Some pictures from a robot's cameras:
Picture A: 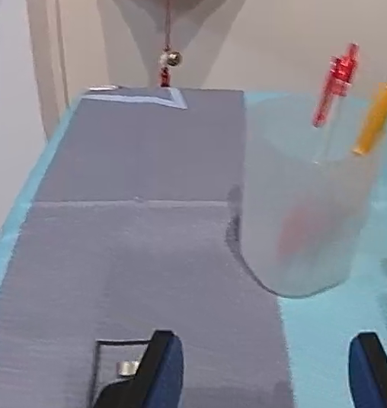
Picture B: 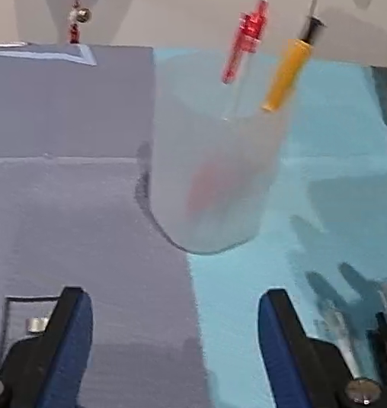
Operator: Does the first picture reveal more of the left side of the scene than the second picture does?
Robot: yes
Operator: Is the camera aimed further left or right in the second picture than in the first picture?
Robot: right
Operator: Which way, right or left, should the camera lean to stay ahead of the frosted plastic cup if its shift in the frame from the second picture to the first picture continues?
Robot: right
